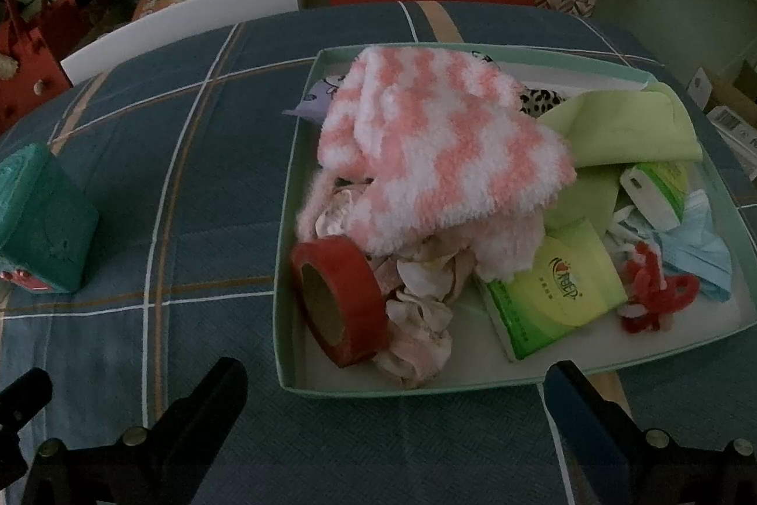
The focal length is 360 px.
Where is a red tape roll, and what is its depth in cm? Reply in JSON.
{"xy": [343, 303], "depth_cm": 11.9}
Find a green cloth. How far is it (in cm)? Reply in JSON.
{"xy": [610, 130], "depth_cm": 17.0}
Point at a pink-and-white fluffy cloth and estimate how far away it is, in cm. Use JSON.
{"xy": [433, 125], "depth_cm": 9.3}
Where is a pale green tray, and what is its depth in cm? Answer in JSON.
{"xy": [474, 367], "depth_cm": 15.5}
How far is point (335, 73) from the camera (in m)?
0.236
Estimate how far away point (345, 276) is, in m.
0.121
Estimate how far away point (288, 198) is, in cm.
16.6
